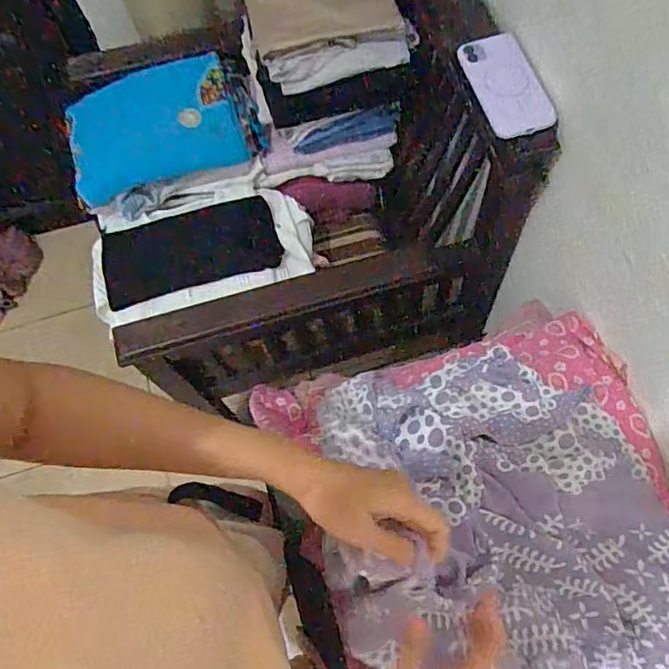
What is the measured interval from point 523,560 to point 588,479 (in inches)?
4.48

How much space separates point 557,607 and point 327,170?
2.746ft

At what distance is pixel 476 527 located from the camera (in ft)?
1.812

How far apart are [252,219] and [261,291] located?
161 millimetres

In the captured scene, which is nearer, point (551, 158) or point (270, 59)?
point (551, 158)

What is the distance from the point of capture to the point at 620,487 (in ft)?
1.898

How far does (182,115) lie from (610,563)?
102.0 centimetres

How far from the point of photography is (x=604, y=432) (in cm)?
62.7

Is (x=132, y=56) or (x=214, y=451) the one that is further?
(x=132, y=56)

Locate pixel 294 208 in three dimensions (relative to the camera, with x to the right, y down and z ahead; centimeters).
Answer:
(-6.6, -22.4, 105.4)

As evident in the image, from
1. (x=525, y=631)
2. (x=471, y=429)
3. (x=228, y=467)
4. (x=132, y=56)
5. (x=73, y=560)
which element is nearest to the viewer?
(x=73, y=560)

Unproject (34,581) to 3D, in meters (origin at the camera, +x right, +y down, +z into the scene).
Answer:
(-0.127, 0.108, 0.246)

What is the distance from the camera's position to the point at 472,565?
527 millimetres

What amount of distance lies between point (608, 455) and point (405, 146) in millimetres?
688

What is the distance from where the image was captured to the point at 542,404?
61.7 centimetres

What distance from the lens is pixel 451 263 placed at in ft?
3.180

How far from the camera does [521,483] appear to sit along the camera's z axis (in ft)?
1.875

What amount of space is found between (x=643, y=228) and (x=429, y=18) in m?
0.459

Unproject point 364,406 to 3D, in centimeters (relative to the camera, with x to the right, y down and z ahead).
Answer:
(4.1, 9.4, 69.5)

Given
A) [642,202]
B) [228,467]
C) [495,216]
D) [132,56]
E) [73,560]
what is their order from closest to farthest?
[73,560] → [228,467] → [642,202] → [495,216] → [132,56]

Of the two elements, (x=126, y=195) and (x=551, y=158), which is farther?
(x=126, y=195)

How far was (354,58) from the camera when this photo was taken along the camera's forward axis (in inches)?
36.12

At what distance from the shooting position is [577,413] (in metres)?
0.627
